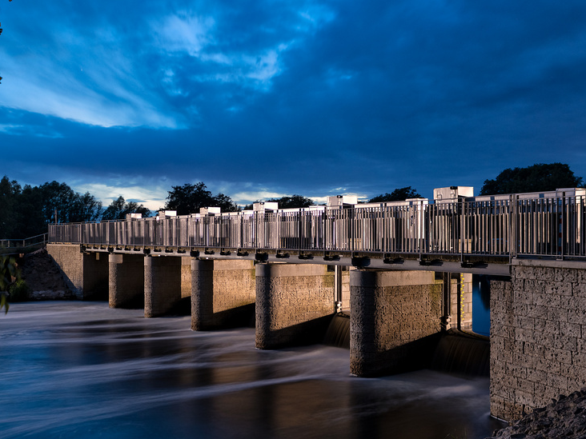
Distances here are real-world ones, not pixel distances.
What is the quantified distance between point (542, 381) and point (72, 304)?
36374mm

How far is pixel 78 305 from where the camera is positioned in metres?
38.9

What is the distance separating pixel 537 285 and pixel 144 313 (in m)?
26.4

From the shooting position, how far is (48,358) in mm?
22266

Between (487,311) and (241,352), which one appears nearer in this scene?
(241,352)

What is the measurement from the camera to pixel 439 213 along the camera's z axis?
47.9 feet

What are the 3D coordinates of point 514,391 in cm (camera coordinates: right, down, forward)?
(488, 380, 1172)

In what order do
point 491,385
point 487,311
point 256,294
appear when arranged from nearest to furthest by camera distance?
point 491,385, point 256,294, point 487,311

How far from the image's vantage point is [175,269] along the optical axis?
32.8 m

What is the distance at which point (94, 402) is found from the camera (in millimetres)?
16025

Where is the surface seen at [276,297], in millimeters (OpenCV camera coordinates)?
(-699, 3268, 22137)

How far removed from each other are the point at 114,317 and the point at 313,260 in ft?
60.9

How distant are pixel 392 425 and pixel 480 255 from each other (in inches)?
193

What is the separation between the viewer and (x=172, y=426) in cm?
1393

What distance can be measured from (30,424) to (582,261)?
1432cm

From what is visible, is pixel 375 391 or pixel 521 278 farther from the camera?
pixel 375 391

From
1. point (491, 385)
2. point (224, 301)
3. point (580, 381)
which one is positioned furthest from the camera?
point (224, 301)

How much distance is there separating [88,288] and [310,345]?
26035mm

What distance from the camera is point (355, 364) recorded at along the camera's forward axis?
57.9ft

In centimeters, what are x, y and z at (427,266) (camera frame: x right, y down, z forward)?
(377, 133, 1493)

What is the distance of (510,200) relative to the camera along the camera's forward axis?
12.4 m

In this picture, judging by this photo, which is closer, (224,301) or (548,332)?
(548,332)

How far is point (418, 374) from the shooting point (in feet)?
58.0
